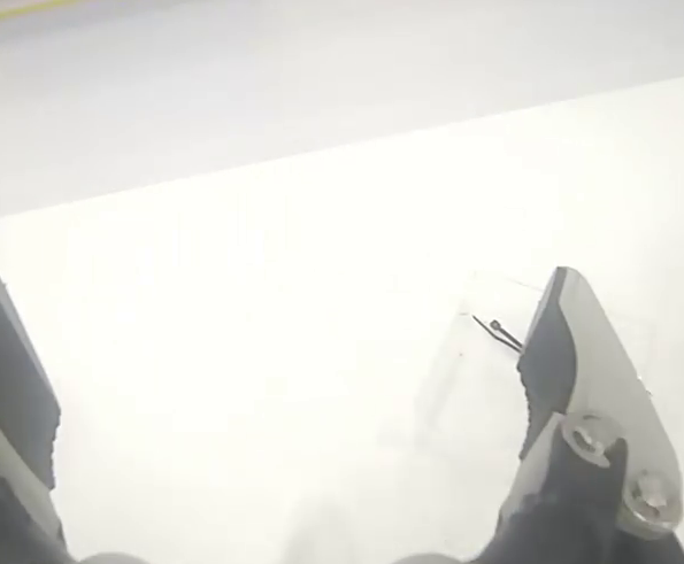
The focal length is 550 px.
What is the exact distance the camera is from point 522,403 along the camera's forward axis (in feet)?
1.033

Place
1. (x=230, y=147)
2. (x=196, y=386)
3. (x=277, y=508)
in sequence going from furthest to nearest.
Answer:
(x=230, y=147), (x=196, y=386), (x=277, y=508)

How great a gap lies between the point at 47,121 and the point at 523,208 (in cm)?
187.1

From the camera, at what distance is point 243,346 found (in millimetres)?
349

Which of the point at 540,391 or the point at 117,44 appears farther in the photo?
the point at 117,44

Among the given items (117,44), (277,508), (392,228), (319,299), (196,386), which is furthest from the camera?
(117,44)

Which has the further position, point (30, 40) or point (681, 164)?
point (30, 40)

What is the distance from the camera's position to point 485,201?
1.360 ft

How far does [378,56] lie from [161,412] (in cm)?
178.9

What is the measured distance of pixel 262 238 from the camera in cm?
40.6

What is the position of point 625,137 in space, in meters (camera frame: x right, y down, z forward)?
(0.223, -0.114, 0.448)

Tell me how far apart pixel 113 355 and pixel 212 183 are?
0.167 metres

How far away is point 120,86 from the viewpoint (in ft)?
6.215

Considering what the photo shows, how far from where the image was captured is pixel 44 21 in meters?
2.310

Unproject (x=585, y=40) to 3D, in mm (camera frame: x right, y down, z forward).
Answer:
(799, -790, 1828)

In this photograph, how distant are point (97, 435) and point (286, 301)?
0.470 feet

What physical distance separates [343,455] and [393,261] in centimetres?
14.0

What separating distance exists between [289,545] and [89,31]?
250.6 cm

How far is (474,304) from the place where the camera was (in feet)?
1.172

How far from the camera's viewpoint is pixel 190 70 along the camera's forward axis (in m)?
1.925

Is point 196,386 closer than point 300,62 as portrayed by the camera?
Yes

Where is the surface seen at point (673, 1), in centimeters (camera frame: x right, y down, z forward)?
(115.9, -97.8, 194.4)

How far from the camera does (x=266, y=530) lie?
279 millimetres
